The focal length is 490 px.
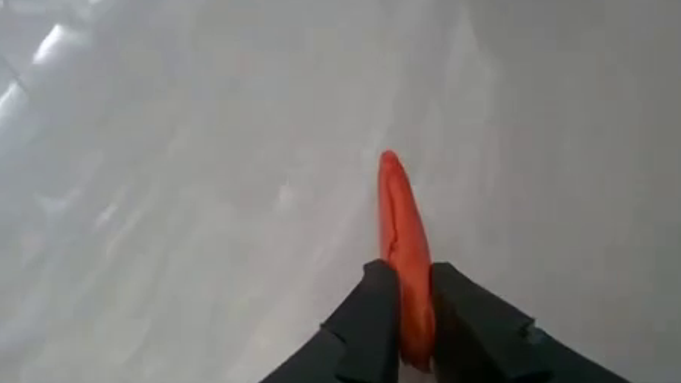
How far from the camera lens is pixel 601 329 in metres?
0.102

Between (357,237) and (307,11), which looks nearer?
(357,237)

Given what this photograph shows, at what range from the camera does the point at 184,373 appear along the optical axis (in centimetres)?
10.9

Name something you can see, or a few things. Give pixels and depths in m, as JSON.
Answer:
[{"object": "thin red stick", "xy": [399, 242], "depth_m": 0.106}]

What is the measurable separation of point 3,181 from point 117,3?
77 mm

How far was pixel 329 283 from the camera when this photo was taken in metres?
0.116

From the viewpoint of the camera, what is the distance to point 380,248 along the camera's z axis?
111 mm

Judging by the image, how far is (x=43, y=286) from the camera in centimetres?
12.5

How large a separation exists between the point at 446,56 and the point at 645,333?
9.3cm

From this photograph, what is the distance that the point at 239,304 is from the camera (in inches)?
4.56

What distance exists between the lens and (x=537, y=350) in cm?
6.5

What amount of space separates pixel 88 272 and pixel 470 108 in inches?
4.31

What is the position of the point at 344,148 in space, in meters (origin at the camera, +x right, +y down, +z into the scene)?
(0.001, -0.012, 0.136)

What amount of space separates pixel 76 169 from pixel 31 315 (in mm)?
43

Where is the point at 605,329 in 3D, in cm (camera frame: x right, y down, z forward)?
(5.7, 3.0, 10.2)

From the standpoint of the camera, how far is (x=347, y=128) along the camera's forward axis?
14.0 cm

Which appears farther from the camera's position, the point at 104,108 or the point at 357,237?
the point at 104,108

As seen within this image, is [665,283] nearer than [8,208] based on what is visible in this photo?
Yes
